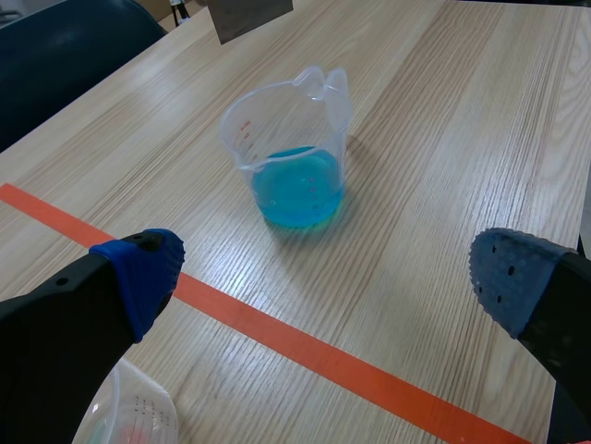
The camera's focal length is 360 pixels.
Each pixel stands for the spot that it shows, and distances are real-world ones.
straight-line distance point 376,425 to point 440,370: 5 centimeters
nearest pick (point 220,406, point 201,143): point 220,406
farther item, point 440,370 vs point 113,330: point 440,370
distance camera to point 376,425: 20 centimeters
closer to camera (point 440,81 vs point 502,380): point 502,380
